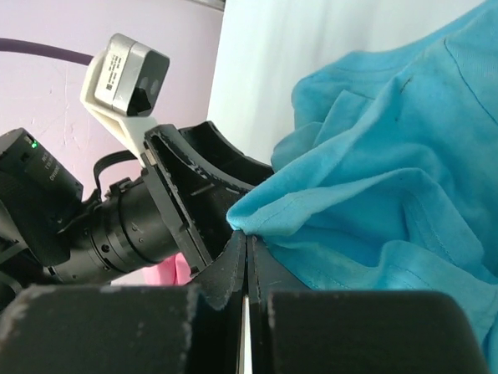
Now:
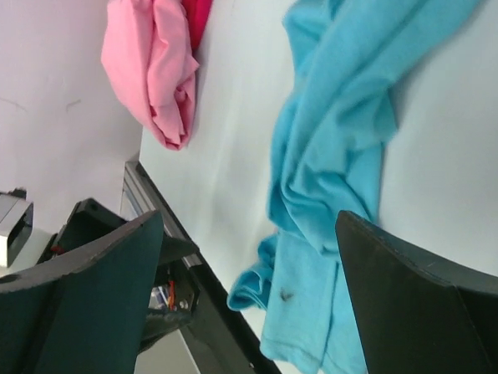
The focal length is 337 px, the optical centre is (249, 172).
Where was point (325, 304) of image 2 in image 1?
out of view
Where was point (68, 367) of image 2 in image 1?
on the gripper
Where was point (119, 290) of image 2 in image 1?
on the gripper
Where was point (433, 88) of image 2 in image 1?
out of view
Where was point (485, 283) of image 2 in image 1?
on the gripper
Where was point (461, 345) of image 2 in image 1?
on the gripper
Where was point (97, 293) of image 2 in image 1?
on the gripper
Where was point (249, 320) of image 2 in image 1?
out of view
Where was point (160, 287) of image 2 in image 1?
out of view
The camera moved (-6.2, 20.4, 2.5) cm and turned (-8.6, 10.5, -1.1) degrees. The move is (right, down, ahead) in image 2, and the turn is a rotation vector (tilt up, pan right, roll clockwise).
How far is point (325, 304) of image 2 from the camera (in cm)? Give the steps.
Match in image 1: out of view, so can't triangulate
Depth by eye ~ 24.5 cm
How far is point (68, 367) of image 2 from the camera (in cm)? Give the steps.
Match in image 1: it moves with the camera, so can't triangulate
Depth by eye ~ 7.5 cm
